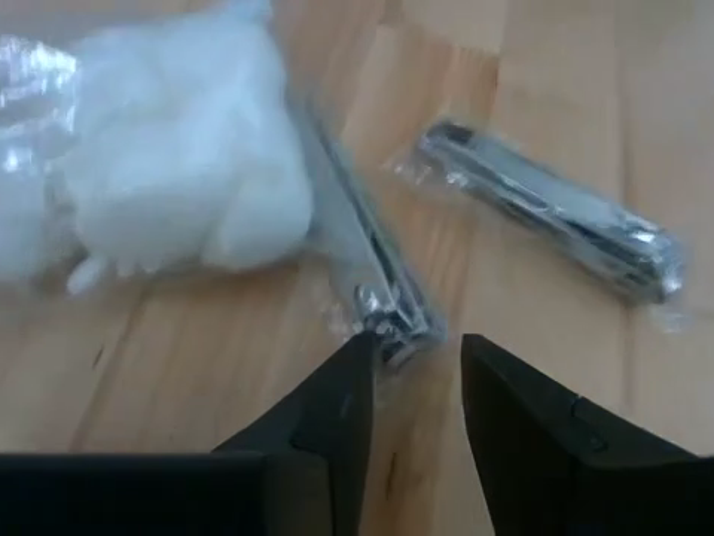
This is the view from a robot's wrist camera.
How far forward along the approach axis does the thin silvery clipper @ <375, 276> sit relative to the gripper's fingertips in centimeters?
1.7 centimetres.

Estimate the distance between the fingertips and the white packet @ <139, 164>. [centimeters]
Distance is 7.4 centimetres.

To point the jaws dead-on at the thin silvery clipper @ <375, 276>, how much should they move horizontally and vertically in the gripper frame in centimeters?
1.1 centimetres to the left and 1.3 centimetres up, roughly.

